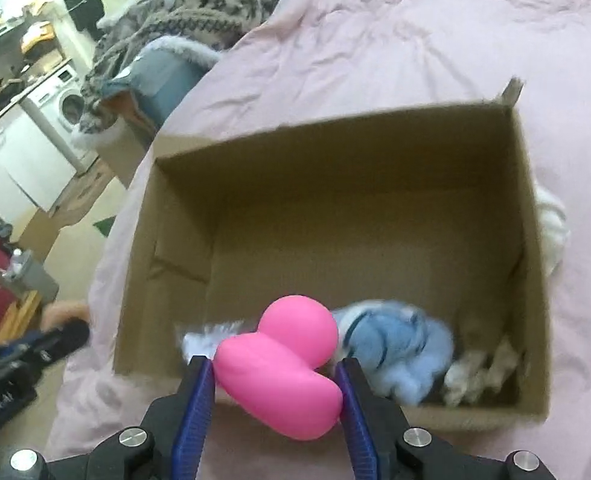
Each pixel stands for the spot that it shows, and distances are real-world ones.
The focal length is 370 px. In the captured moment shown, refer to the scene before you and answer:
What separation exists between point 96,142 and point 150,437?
1.004 m

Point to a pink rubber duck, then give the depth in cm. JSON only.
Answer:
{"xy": [279, 369], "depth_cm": 10.0}

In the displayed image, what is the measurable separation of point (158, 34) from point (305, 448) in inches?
30.34

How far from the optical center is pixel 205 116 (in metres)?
0.599

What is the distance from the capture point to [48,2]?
6.952 ft

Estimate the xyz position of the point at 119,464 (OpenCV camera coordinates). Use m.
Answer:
(-0.036, 0.046, 0.061)

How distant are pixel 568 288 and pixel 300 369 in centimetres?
26.7

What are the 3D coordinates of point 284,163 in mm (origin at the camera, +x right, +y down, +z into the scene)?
(-9, -61, 293)

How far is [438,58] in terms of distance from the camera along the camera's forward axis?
24.02 inches

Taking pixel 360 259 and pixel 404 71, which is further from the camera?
pixel 404 71

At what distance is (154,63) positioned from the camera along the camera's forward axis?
1.996ft

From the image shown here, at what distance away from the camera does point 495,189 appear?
0.901 ft

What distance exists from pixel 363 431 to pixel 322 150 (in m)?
0.223

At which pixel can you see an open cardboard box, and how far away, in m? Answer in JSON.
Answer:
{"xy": [529, 243], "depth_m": 0.181}

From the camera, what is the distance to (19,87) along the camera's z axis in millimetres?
2150

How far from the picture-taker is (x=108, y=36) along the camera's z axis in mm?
949

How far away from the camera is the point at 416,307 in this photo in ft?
0.897

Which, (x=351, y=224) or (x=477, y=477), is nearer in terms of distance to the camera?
(x=477, y=477)

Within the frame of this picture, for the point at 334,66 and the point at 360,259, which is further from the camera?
the point at 334,66
